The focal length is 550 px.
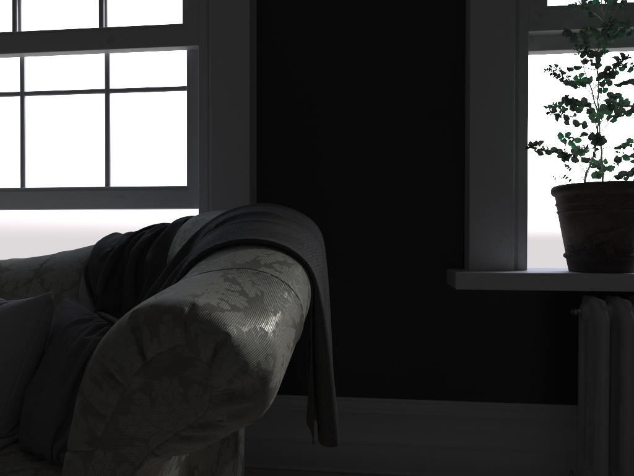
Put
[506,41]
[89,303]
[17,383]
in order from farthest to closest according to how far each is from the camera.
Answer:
[506,41] > [89,303] > [17,383]

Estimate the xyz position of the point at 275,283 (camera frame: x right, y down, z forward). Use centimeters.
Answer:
(-8, 6, 101)

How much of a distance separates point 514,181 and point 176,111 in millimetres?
1534

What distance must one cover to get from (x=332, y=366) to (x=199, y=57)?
1761 millimetres

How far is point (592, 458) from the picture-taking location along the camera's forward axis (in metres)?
2.09

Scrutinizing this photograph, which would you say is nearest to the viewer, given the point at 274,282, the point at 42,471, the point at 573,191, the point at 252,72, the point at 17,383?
the point at 274,282

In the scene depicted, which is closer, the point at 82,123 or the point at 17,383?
the point at 17,383

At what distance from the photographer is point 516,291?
2394 millimetres

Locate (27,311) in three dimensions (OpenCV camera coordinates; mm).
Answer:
(-821, 177, 1557)

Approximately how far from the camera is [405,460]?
2417 millimetres

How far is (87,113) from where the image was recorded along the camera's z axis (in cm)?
259

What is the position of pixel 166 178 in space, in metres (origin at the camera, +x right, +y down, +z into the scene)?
(-0.70, -0.33, 2.55)

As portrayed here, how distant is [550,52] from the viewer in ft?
7.68

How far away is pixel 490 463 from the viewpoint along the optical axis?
7.79ft

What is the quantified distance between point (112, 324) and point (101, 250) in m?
0.44

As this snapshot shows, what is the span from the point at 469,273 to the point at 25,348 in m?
1.54

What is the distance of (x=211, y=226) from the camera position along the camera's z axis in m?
1.49

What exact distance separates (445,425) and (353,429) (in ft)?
1.34

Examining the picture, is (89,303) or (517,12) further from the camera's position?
(517,12)

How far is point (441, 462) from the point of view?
7.87ft

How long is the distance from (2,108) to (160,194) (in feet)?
2.97

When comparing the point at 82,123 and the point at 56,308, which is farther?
the point at 82,123

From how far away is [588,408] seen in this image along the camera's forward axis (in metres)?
2.10
